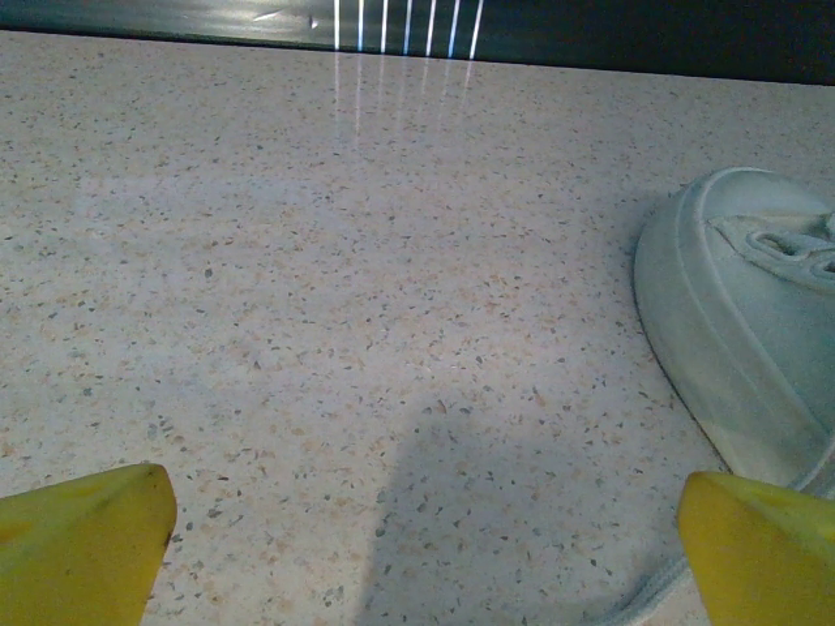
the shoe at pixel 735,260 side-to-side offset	143mm to the right
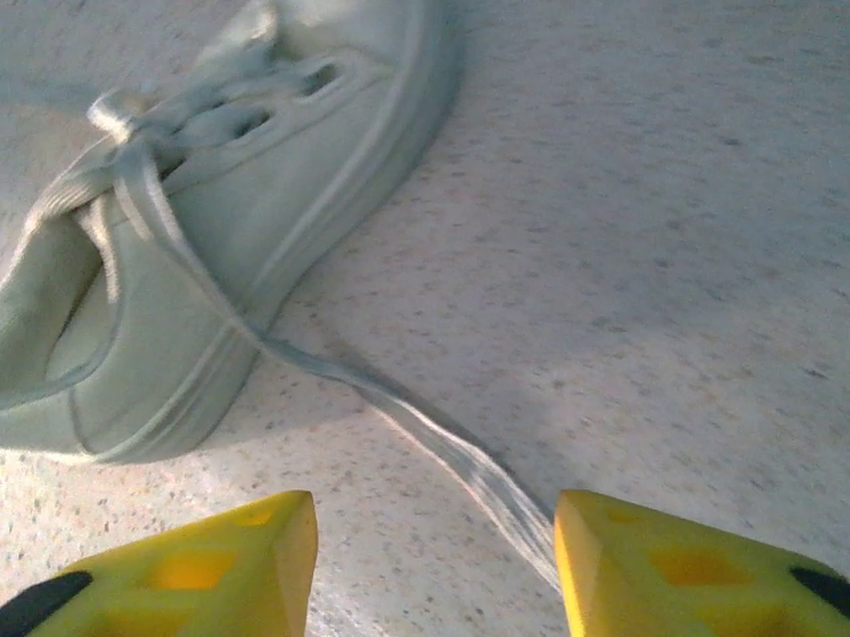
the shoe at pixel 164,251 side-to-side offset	88mm to the left
